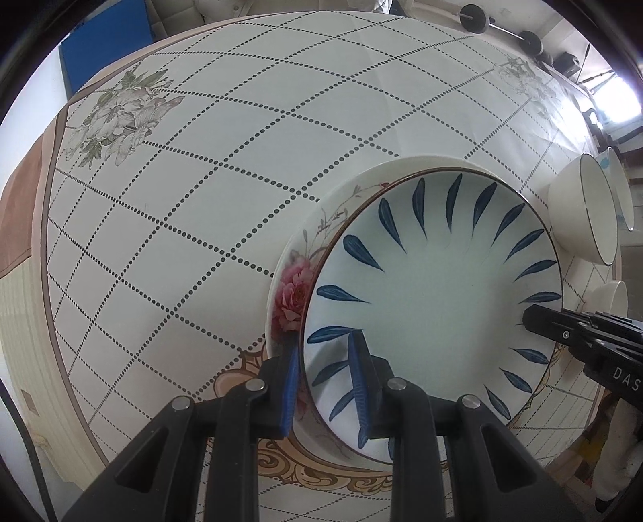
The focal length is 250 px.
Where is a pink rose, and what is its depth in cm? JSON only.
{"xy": [295, 280], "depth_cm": 11.5}
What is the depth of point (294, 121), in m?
0.15
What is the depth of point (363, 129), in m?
0.16
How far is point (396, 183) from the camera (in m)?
0.11
